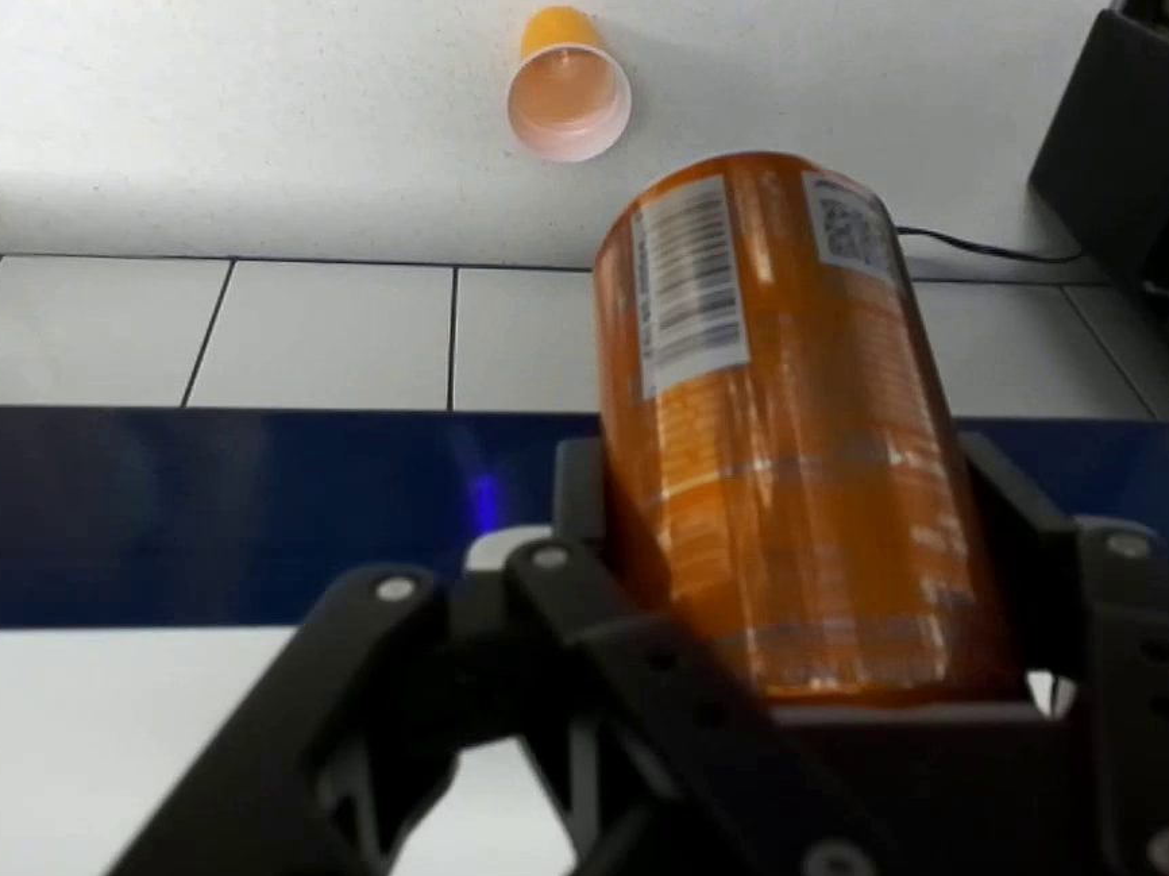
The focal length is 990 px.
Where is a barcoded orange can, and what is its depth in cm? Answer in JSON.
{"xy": [791, 509], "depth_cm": 12.8}
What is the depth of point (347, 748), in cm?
9.4
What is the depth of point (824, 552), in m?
0.124
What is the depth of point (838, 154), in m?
0.884
